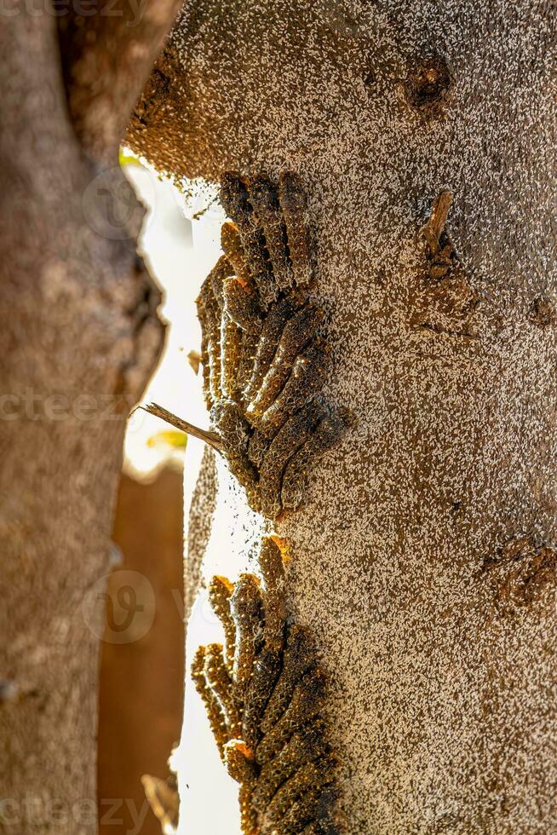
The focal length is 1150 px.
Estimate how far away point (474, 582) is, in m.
0.354
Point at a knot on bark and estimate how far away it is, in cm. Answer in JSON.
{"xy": [428, 85], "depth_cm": 33.7}
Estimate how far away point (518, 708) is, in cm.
35.8
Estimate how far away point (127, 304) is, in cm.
25.0
